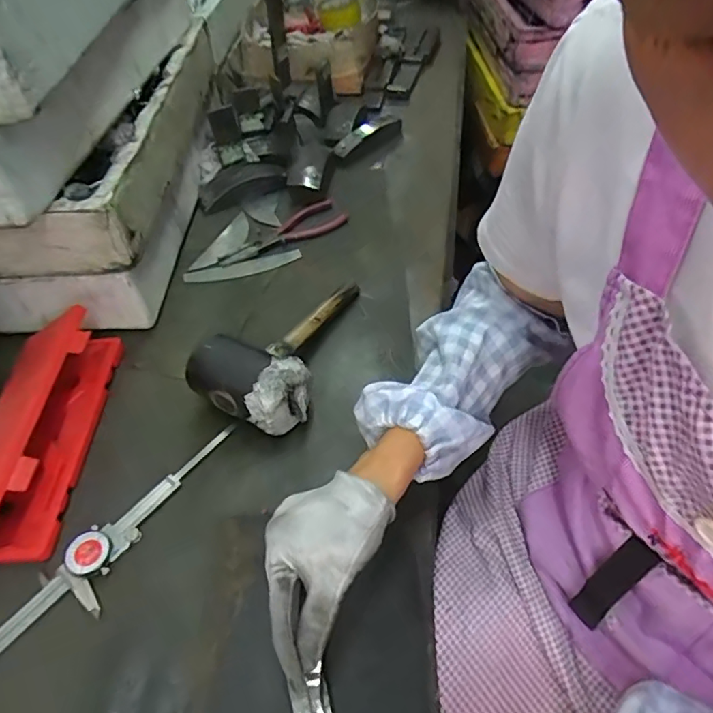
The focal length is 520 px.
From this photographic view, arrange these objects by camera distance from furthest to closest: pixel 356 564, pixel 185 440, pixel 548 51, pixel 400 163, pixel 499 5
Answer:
pixel 499 5 → pixel 548 51 → pixel 400 163 → pixel 185 440 → pixel 356 564

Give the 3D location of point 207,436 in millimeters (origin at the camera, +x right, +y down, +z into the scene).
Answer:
(-153, 82, 534)

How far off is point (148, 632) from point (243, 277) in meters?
0.44

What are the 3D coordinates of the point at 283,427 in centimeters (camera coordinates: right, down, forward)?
(-7.3, 7.1, 51.6)

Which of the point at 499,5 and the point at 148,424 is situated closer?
the point at 148,424

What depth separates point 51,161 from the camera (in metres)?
0.56

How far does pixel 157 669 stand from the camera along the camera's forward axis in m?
0.40

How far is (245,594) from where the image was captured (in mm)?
428

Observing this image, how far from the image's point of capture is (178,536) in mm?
468

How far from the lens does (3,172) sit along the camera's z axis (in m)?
0.44

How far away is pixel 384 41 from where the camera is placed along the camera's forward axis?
124.3 cm

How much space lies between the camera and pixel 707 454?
0.727ft

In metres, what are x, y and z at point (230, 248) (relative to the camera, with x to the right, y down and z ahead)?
(-0.179, -0.154, 0.741)

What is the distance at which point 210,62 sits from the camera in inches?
36.71

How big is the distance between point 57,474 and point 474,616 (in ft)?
1.37

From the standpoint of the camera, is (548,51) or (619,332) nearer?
(619,332)

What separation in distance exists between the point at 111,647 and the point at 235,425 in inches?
8.51

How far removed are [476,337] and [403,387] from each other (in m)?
0.08

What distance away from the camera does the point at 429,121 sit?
3.279 ft

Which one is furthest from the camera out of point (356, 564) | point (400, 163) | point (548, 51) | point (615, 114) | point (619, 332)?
point (548, 51)

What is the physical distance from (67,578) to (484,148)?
4.376 ft

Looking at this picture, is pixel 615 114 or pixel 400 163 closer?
pixel 615 114

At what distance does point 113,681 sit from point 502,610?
32.6 centimetres
